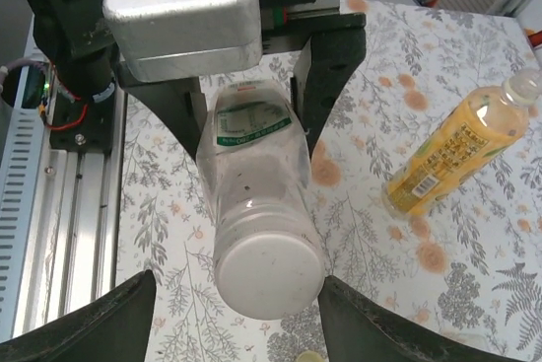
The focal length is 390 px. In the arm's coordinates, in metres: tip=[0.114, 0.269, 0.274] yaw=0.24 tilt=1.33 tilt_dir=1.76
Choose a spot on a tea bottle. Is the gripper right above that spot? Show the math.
Tea bottle: pixel (253, 195)
Where the gripper would land: (235, 283)
Gap right in the picture ≈ 0.004 m
Gap up in the picture ≈ 0.031 m
Picture right, in the arm's axes = (cos(yaw), sin(yaw)) = (cos(0.24), sin(0.24)) = (0.971, 0.238)
Picture up, in the arm's axes = (-sin(yaw), cos(yaw)) = (-0.238, 0.971)
Move = gap right × picture right + gap up × picture up = 0.004 × (0.971, 0.238) + 0.031 × (-0.238, 0.971) = (-0.003, 0.031) m
Goal = tip + move = (0.114, 0.269) + (-0.003, 0.031) = (0.111, 0.300) m
Distance to move = √((-0.003)² + 0.031²) = 0.031 m
Lined up (within 0.02 m)? 0.031 ≥ 0.02, so no
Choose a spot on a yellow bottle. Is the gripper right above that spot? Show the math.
Yellow bottle: pixel (460, 146)
Where the gripper would land: (235, 283)
Gap right in the picture ≈ 0.239 m
Gap up in the picture ≈ 0.192 m
Picture right, in the arm's axes = (cos(yaw), sin(yaw)) = (cos(0.24), sin(0.24)) = (0.971, 0.238)
Picture up, in the arm's axes = (-sin(yaw), cos(yaw)) = (-0.238, 0.971)
Move = gap right × picture right + gap up × picture up = 0.239 × (0.971, 0.238) + 0.192 × (-0.238, 0.971) = (0.186, 0.243) m
Goal = tip + move = (0.114, 0.269) + (0.186, 0.243) = (0.300, 0.512) m
Distance to move = √(0.186² + 0.243²) = 0.306 m
Lined up (within 0.02 m)? 0.306 ≥ 0.02, so no
